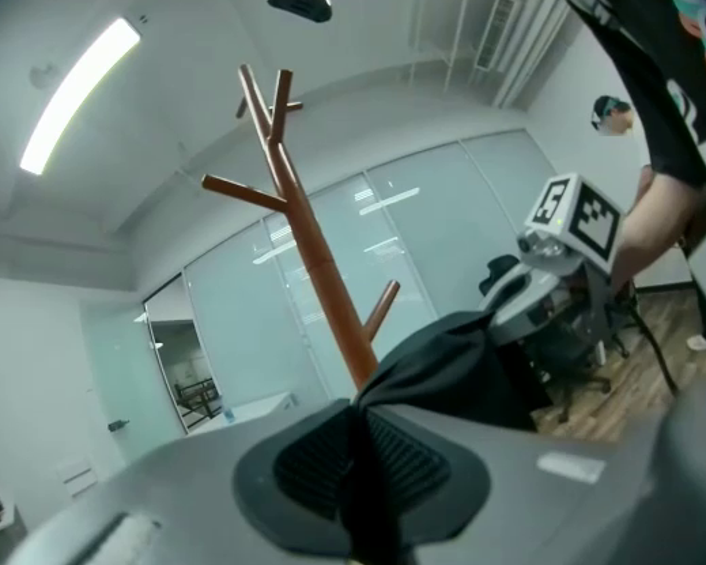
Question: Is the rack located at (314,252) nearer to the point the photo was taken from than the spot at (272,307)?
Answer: Yes

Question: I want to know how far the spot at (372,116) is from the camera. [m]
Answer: ~1.996 meters

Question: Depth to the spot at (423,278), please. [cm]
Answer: ~175.5 centimeters

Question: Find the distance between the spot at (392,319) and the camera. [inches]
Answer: ~68.0 inches

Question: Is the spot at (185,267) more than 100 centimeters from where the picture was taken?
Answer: Yes

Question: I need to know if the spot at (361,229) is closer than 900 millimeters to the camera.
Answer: No

